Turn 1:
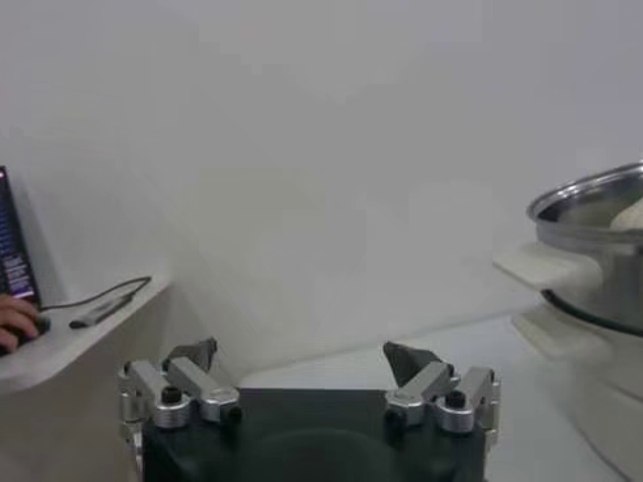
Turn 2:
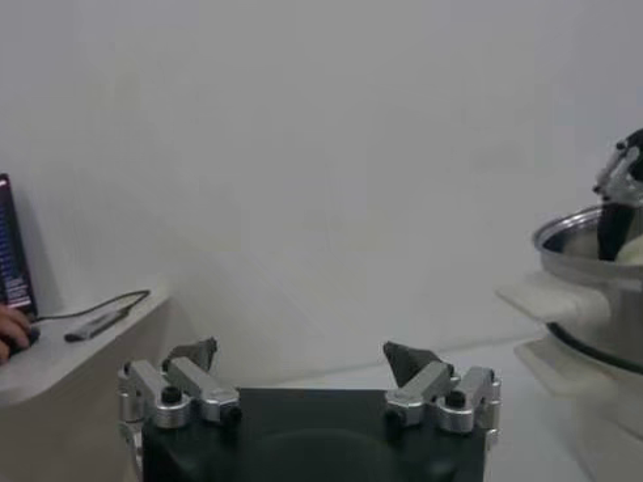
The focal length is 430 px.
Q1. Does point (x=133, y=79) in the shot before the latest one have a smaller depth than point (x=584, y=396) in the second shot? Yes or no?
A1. no

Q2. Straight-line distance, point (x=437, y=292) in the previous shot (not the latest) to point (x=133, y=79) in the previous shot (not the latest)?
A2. 596 mm

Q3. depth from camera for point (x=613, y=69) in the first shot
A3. 639 mm

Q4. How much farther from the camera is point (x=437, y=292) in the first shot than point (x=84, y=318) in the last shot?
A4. 94 mm

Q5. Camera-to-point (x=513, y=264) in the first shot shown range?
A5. 363 mm

